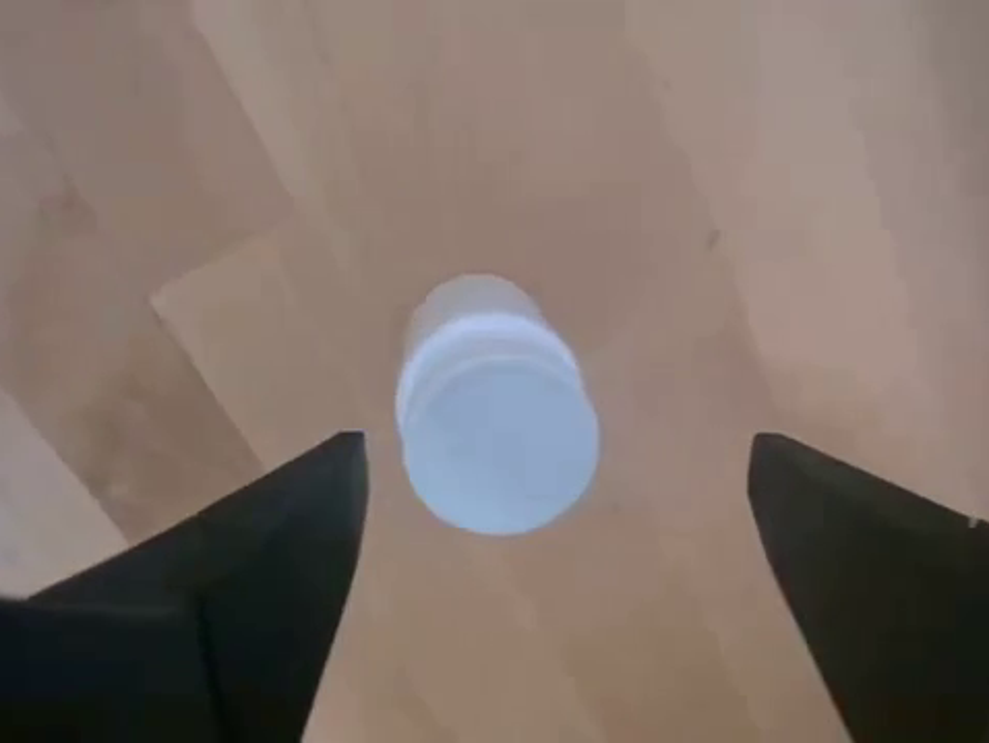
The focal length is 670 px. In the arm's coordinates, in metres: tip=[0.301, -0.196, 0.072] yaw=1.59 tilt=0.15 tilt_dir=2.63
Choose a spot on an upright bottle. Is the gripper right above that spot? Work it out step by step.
Upright bottle: pixel (497, 421)
Spot straight below the gripper: (544, 456)
Error right in the image ≈ -0.009 m
Error up in the image ≈ 0.007 m
Image right, in the arm's axes = (cos(yaw), sin(yaw)) = (cos(1.59), sin(1.59)) = (-0.019, 1.000)
Image up, in the arm's axes = (-sin(yaw), cos(yaw)) = (-1.000, -0.019)
Move = error right × image right + error up × image up = -0.009 × (-0.019, 1.000) + 0.007 × (-1.000, -0.019) = (-0.007, -0.009) m
Target = tip + move = (0.301, -0.196) + (-0.007, -0.009) = (0.294, -0.205) m
Length of the move = √((-0.007)² + (-0.009)²) = 0.011 m
Lined up (within 0.02 m)? 0.011 < 0.02, so yes
